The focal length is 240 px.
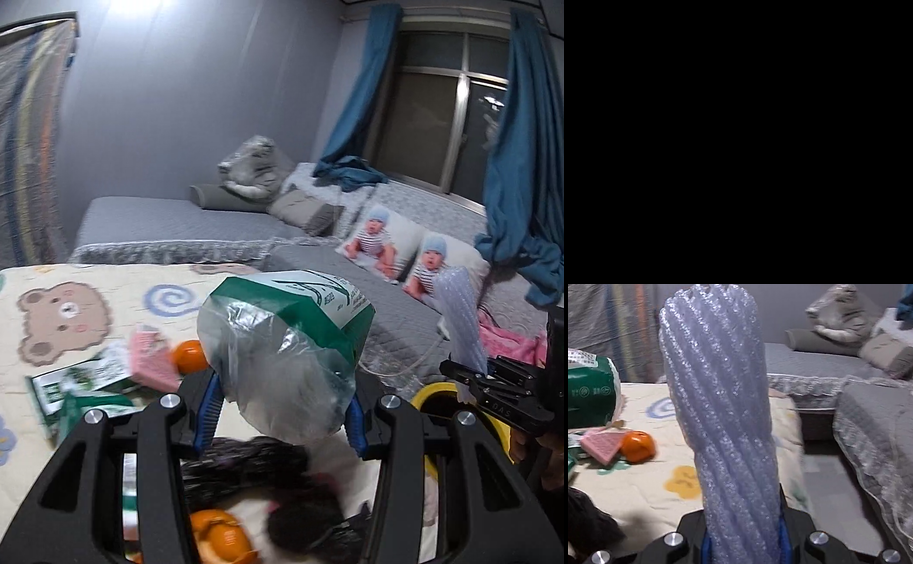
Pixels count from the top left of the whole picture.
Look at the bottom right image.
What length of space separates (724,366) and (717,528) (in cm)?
5.7

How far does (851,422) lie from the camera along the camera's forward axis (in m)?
1.01

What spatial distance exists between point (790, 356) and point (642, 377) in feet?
3.40

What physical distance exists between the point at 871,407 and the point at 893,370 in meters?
0.62

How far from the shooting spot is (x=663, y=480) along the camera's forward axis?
322 millimetres

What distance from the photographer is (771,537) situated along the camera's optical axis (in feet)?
0.25

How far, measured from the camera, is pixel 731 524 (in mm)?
74

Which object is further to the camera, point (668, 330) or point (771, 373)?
point (771, 373)

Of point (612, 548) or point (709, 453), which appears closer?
point (709, 453)

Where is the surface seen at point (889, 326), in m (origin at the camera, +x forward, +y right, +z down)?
(1.526, 1.157, -0.779)

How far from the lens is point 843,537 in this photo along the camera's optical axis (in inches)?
32.20

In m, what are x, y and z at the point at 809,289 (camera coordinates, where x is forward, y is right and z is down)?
(1.773, 0.577, -1.150)

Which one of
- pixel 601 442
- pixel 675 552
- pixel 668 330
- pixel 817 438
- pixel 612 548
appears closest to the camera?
pixel 675 552

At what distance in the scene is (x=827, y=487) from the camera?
1.08 metres

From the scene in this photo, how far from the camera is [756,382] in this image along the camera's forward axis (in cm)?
9.0

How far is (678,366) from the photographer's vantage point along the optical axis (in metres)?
0.09

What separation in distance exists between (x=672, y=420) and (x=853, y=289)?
1.76 m

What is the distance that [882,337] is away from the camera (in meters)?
1.49

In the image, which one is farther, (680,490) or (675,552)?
(680,490)

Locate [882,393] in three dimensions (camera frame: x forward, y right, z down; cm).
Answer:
(99.0, 66.7, -15.0)

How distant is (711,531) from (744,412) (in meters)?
0.04

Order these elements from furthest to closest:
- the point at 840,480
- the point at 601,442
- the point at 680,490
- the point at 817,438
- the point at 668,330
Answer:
the point at 817,438 → the point at 840,480 → the point at 601,442 → the point at 680,490 → the point at 668,330

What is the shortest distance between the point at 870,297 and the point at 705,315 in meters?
2.33
